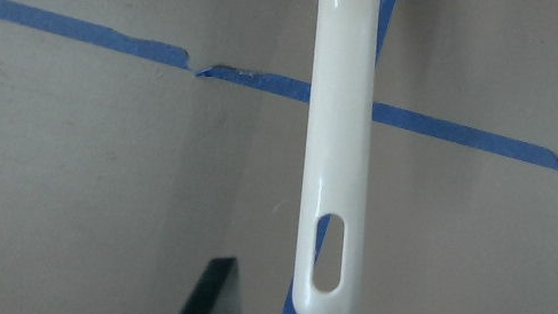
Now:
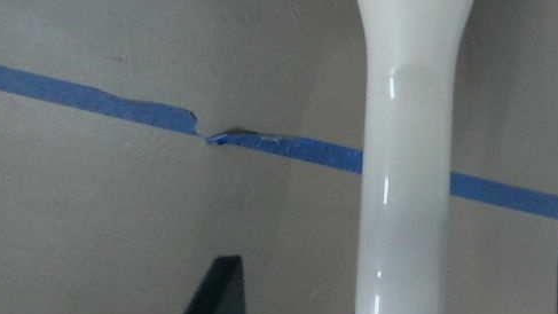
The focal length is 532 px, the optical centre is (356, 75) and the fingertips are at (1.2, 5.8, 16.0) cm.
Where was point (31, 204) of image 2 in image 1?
[48, 125]
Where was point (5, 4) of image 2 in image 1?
out of view
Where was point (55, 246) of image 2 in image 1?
[65, 163]
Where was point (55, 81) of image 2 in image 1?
[78, 21]
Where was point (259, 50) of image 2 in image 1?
[241, 2]
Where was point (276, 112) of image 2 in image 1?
[252, 52]
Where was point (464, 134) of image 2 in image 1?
[399, 75]
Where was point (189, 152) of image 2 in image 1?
[181, 83]
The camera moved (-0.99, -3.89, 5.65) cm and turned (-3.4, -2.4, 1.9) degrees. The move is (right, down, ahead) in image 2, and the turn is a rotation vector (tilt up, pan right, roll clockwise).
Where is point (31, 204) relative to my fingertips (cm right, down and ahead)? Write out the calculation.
Same point in image 1: (48, 125)
Lens distortion: small
With the camera's turn undone = (48, 125) rotated by (3.4, 2.4, -1.9) degrees = (80, 102)
Shift in y = 102 - 204 = -102 px
Pixels from centre = 102 - 75 = 27 px
Depth = (focal length * move down - pixels from centre * move ahead) / shift = (532 * (-3.89) - 27 * 5.65) / (-102) = (-2069.48 - 152.55) / (-102) = -2222.03 / (-102) = 21.8 cm
Right of the camera = (x - centre x) * depth / focal length = (31 - 356) * 21.8 / 532 = -13.3 cm
Down from the camera = (y - centre y) * depth / focal length = (204 - 75) * 21.8 / 532 = 5.3 cm
From the fingertips = (right, down, depth) - fingertips = (-13.3, 5.3, 21.8) - (1.2, 5.8, 16.0) = (-14.5, -0.5, 5.8) cm
Would the fingertips close on that exact spot? no
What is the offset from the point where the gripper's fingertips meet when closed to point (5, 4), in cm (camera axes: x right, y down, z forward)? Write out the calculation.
Same point in image 1: out of view, so can't triangulate
Depth ≈ 19.1 cm
Right of the camera = (x - centre x) * depth / focal length = (5 - 356) * 19.1 / 532 = -12.6 cm
Down from the camera = (y - centre y) * depth / focal length = (4 - 75) * 19.1 / 532 = -2.5 cm
From the fingertips = (right, down, depth) - fingertips = (-12.6, -2.5, 19.1) - (1.2, 5.8, 16.0) = (-13.8, -8.3, 3.1) cm
Would the fingertips close on that exact spot? no
